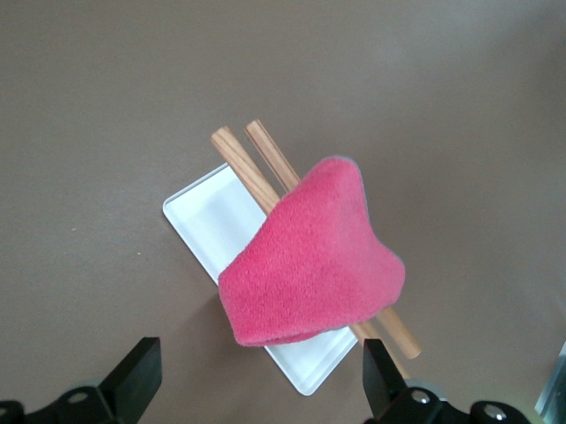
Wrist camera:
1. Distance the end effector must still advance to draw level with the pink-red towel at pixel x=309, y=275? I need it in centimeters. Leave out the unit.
5.0
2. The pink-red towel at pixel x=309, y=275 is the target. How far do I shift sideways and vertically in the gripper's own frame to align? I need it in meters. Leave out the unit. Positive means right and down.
[0.025, -0.021]
